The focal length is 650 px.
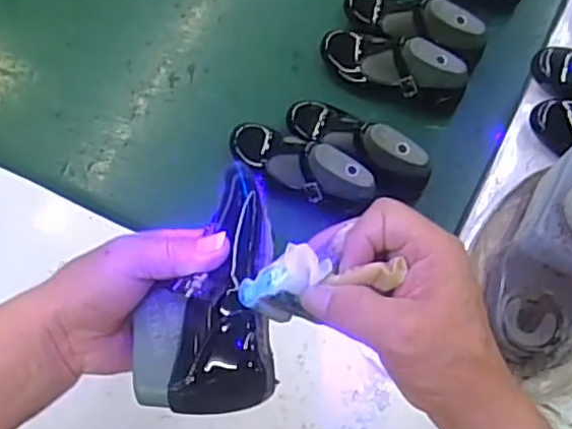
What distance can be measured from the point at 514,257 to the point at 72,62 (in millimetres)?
624

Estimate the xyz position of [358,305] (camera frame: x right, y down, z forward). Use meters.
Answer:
(0.037, 0.046, 0.321)

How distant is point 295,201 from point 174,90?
236mm

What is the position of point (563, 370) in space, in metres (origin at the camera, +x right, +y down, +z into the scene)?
(0.293, 0.165, 0.661)

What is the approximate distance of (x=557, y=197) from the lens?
0.621m

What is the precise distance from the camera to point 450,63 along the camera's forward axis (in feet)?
2.643

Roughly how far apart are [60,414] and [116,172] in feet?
1.033

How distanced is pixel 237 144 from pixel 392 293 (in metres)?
0.499

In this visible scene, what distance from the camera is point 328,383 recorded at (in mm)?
672

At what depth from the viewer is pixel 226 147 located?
83.0cm

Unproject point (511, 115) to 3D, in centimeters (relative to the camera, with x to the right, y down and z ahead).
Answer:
(28.9, -12.6, 82.6)

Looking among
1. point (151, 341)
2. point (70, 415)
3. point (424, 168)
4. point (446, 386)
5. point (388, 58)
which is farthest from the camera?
point (388, 58)

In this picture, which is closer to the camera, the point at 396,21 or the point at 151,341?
the point at 151,341

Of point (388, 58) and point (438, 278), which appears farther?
point (388, 58)

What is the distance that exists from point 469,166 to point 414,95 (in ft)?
0.380

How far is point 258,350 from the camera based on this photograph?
343 millimetres

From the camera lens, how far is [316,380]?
674 millimetres

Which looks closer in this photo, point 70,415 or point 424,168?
point 70,415

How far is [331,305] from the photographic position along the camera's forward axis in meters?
0.333

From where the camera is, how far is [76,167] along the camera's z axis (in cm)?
84.6

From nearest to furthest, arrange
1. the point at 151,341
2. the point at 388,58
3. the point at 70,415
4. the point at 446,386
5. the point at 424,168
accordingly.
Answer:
the point at 446,386 → the point at 151,341 → the point at 70,415 → the point at 424,168 → the point at 388,58

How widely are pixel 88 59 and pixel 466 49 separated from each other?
1.642 feet

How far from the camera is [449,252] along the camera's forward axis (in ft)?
1.082
